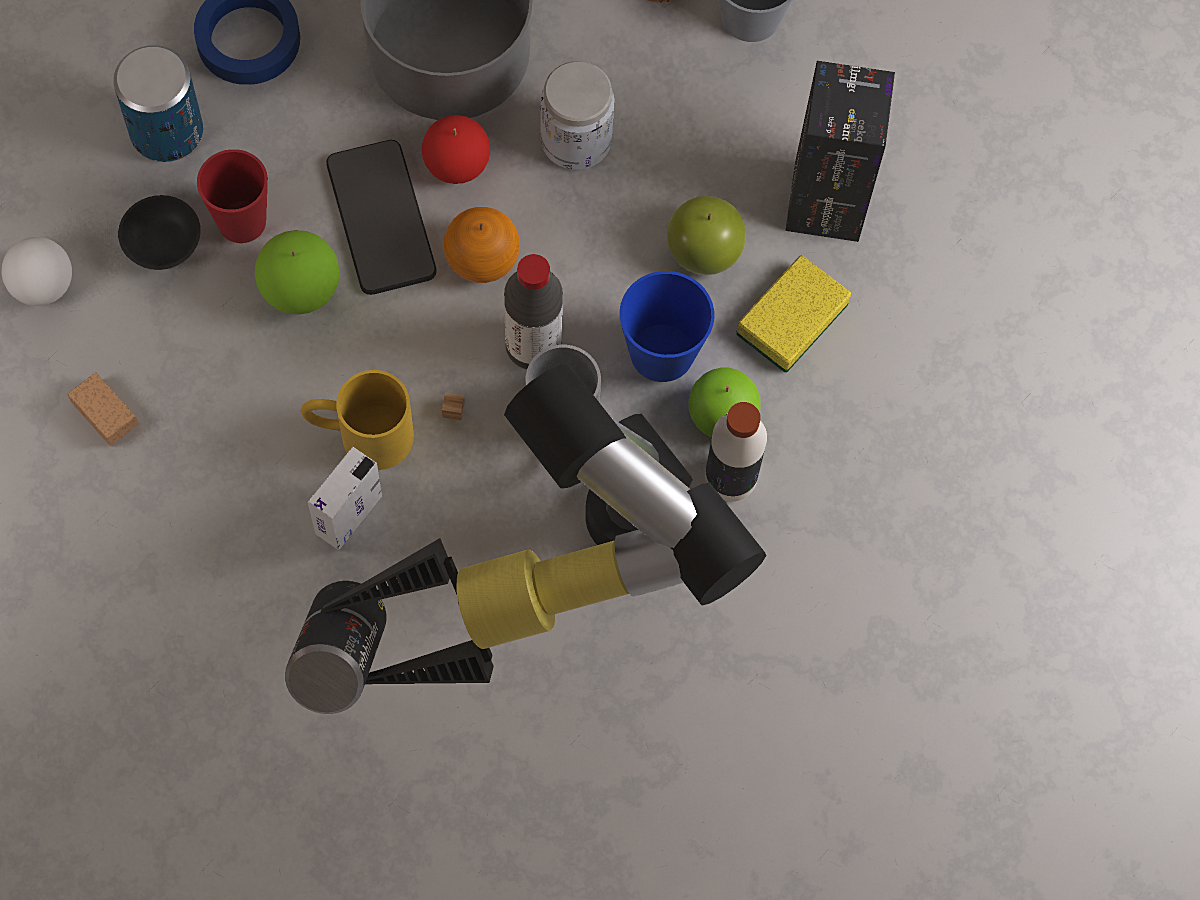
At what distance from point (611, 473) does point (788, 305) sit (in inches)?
19.16

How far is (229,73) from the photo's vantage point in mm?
2495

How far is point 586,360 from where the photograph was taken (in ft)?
7.672

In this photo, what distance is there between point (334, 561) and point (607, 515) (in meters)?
0.261

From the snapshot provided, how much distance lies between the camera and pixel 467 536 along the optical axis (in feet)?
7.689

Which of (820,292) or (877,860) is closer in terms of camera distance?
(877,860)

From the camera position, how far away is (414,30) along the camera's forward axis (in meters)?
2.535

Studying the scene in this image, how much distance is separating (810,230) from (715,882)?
658 millimetres

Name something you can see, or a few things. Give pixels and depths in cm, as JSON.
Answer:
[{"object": "jar", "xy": [577, 115], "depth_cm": 239.3}]

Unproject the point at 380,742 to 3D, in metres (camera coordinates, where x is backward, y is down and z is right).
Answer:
(-2.270, 0.268, -0.201)

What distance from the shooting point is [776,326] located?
2.401 meters

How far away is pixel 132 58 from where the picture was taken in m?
2.394

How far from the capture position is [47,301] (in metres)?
2.385

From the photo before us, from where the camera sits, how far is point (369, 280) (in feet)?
7.966

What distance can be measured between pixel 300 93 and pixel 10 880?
83.4cm

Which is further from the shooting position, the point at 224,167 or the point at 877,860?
the point at 224,167

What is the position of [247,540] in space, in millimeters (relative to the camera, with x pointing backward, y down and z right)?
(-2336, 85, -333)
